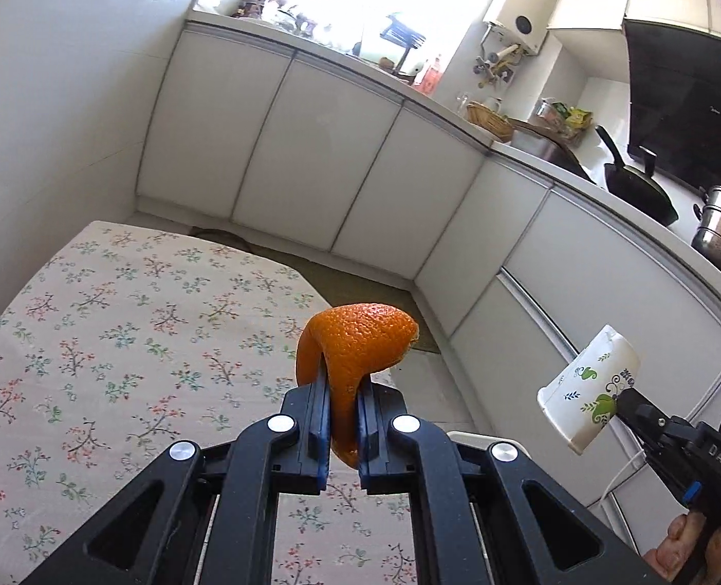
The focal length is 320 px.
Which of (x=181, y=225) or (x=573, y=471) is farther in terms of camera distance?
(x=181, y=225)

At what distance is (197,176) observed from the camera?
0.940 metres

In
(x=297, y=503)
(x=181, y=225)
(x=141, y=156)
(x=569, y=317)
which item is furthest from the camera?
(x=181, y=225)

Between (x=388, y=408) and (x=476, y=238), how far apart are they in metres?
1.092

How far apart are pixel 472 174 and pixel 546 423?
0.931 m

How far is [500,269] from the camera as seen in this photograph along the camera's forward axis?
3.091 feet

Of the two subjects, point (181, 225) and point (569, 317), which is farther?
point (181, 225)

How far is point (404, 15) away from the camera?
3.401 feet

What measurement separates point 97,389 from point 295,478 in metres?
0.337

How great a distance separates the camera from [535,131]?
84.6cm

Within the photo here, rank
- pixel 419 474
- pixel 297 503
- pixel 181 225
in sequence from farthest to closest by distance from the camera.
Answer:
pixel 181 225
pixel 297 503
pixel 419 474

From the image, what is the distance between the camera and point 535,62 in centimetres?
119.1

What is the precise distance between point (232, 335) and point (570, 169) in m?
1.124

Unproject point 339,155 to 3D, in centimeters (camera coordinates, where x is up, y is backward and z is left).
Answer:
(46.6, -101.0, 6.7)

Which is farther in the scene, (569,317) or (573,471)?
(569,317)

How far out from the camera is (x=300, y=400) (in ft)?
0.296

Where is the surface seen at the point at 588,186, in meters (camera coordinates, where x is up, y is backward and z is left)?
(0.276, -0.649, -0.612)

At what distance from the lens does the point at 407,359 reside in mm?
1038

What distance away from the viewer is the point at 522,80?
1.298 meters

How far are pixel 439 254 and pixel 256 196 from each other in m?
0.746

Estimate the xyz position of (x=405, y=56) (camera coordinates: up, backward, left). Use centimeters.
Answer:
(106.8, -113.6, -21.7)

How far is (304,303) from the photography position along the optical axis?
1.884ft

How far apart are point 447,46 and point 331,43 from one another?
0.636 metres
